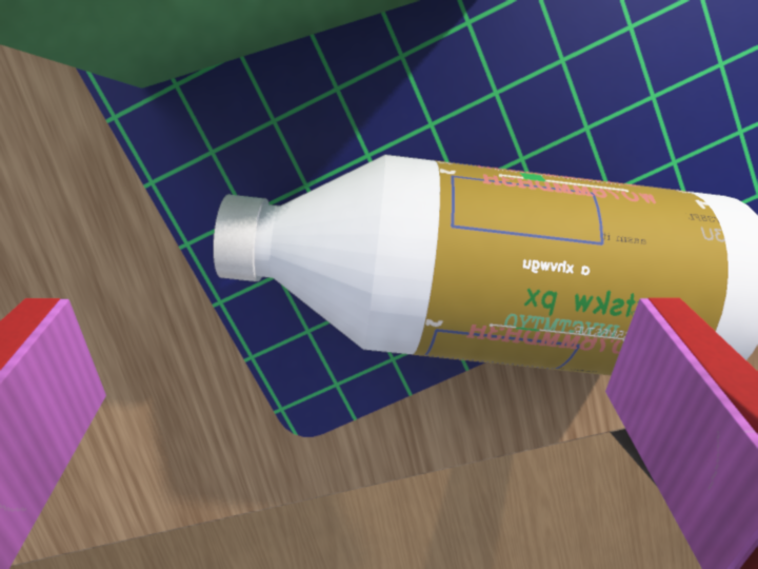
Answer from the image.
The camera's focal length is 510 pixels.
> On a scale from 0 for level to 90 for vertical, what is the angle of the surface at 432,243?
16°
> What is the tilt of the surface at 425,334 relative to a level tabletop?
34°
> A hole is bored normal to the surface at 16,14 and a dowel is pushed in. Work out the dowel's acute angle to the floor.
0°
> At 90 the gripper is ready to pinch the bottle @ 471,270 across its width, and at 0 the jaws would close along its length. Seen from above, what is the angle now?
6°
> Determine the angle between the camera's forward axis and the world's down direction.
14°
